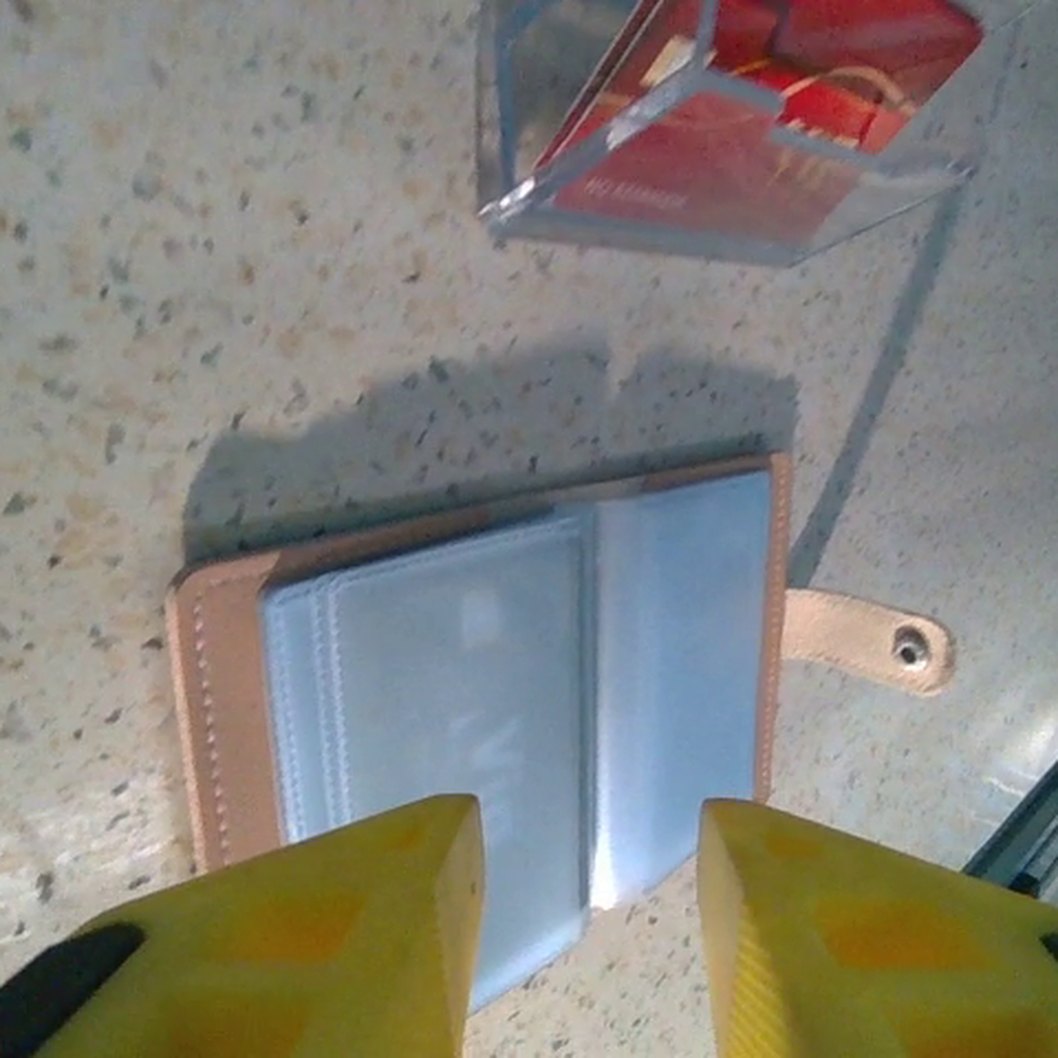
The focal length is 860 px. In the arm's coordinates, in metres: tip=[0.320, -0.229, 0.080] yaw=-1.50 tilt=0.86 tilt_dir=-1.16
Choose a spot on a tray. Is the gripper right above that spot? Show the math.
Tray: at (523, 111)
Spot straight below the gripper: (311, 696)
Gap right in the image ~ 0.047 m
Gap up in the image ~ 0.092 m
Image right, in the arm's axes = (cos(yaw), sin(yaw)) = (cos(-1.50), sin(-1.50)) = (0.071, -0.997)
Image up, in the arm's axes = (-sin(yaw), cos(yaw)) = (0.997, 0.071)
Move = gap right * image right + gap up * image up = 0.047 * (0.071, -0.997) + 0.092 * (0.997, 0.071) = (0.095, -0.040) m
Goal = tip + move = (0.320, -0.229) + (0.095, -0.040) = (0.415, -0.269) m
Length of the move = sqrt(0.095**2 + (-0.040)**2) = 0.103 m
Lined up (within 0.02 m)? 0.103 >= 0.02, so no
